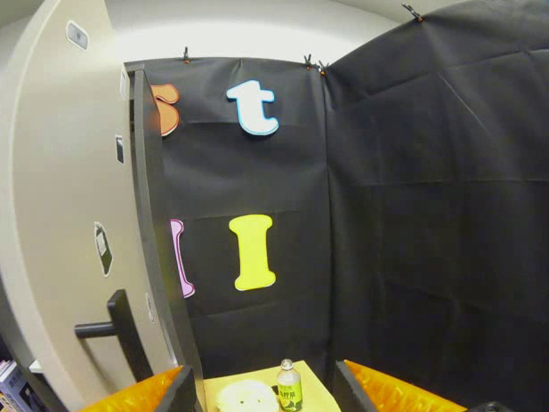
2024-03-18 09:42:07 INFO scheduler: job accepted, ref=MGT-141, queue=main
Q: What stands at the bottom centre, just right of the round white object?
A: A small bottle
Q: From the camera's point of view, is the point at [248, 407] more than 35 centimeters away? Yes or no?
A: yes
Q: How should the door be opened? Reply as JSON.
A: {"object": "door", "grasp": "dark handle", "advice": "grip the handle firmly and move the door slowly, keeping its path clear"}
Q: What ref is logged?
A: MGT-141
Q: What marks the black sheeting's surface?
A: It has straight fold creases running across it.
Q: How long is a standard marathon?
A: About 42.2 km
